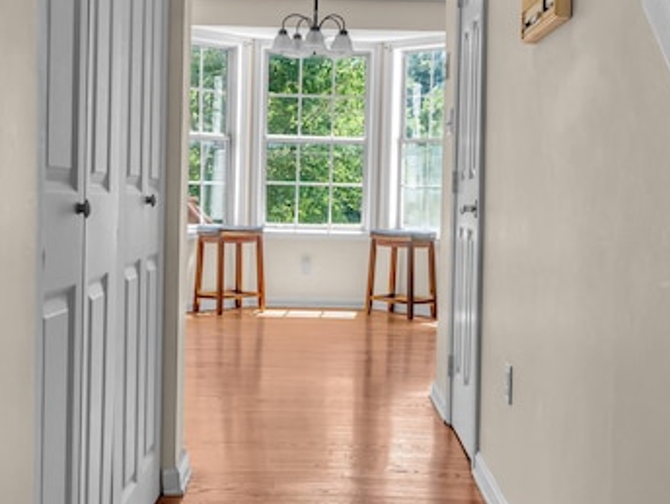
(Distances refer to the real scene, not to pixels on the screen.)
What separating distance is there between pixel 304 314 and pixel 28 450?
21.8 feet

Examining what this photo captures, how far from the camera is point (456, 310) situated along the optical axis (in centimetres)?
429

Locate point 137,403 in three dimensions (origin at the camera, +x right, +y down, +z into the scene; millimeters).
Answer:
(-559, 430, 2818)

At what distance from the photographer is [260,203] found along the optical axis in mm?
8951

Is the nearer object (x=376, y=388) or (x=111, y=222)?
(x=111, y=222)

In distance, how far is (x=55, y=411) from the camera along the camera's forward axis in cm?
190

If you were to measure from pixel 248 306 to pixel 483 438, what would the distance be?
5.37 meters

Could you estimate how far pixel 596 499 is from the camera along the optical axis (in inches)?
79.3

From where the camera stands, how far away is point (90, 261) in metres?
2.15

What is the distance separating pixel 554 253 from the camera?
2489 mm

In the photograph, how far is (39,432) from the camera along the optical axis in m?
1.76

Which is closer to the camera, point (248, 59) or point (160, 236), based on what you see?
point (160, 236)

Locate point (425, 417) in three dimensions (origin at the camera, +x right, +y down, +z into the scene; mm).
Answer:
(410, 749, 4507)

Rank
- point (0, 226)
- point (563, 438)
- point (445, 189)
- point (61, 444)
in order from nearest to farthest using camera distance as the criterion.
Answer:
point (0, 226)
point (61, 444)
point (563, 438)
point (445, 189)

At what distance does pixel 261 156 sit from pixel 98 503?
6744 mm

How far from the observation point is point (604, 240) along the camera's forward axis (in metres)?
2.01

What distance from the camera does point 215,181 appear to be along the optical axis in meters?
8.82

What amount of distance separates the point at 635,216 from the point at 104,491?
4.56ft

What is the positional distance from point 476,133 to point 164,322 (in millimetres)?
1418

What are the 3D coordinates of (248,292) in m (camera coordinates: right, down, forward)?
(-0.75, 0.35, 8.56)

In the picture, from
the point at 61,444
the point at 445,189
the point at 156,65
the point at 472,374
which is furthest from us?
the point at 445,189

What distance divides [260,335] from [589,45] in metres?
5.04
